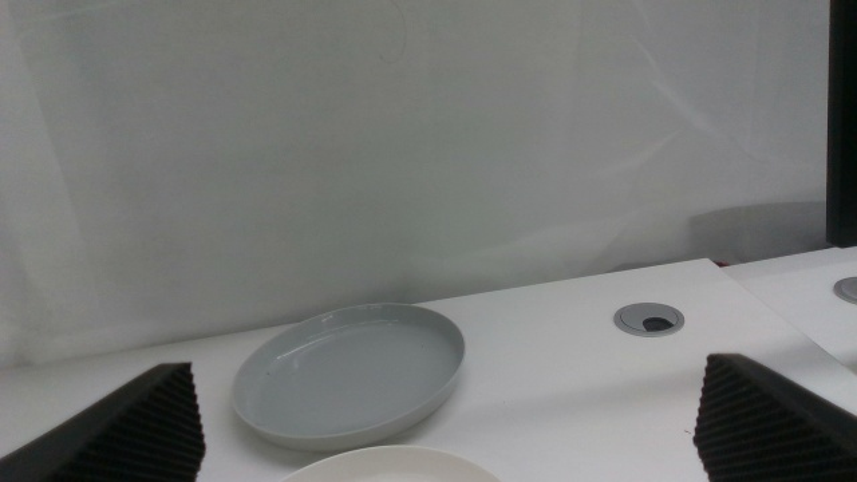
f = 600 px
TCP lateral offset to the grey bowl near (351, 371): 7.3 cm to the left
